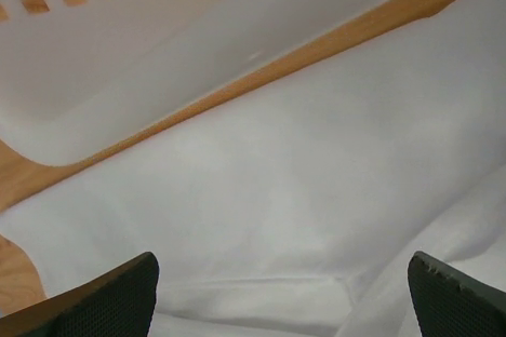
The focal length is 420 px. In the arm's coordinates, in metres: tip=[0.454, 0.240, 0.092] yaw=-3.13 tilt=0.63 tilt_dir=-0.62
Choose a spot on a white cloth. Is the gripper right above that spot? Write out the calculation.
White cloth: pixel (278, 204)
Going straight down, the gripper lands at: (358, 190)
Offset right in the image: about -0.045 m
Offset up in the image: about -0.020 m
Image right, in the arm's axes = (cos(yaw), sin(yaw)) = (cos(-3.13), sin(-3.13)) = (-1.000, -0.012)
Image up, in the arm's axes = (-sin(yaw), cos(yaw)) = (0.012, -1.000)
Move = offset right * image right + offset up * image up = -0.045 * (-1.000, -0.012) + (-0.020) * (0.012, -1.000) = (0.045, 0.021) m
New position = tip + move = (0.454, 0.240) + (0.045, 0.021) = (0.499, 0.261) m
Length of the move = sqrt(0.045^2 + 0.021^2) = 0.050 m
Lined up (within 0.02 m)? 0.050 >= 0.02, so no
